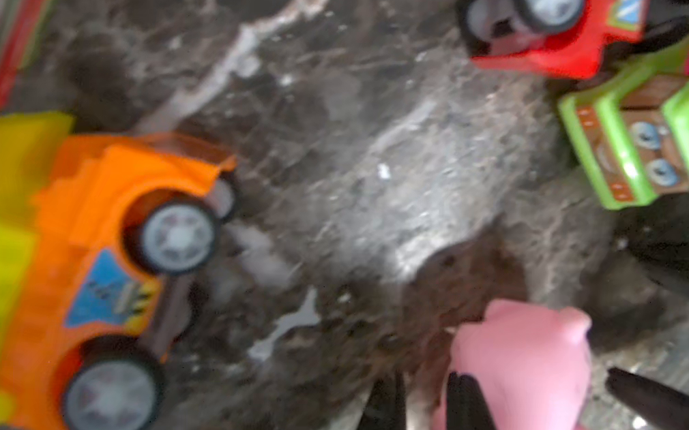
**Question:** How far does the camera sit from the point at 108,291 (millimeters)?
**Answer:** 76

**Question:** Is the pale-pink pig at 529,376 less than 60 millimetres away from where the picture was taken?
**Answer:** no

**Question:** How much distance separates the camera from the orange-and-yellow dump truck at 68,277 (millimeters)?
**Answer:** 76

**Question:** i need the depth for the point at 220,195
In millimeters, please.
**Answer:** 98

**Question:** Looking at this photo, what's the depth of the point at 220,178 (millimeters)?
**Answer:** 101

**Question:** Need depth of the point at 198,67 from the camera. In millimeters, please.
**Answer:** 95

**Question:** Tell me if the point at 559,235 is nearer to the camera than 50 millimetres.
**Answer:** no

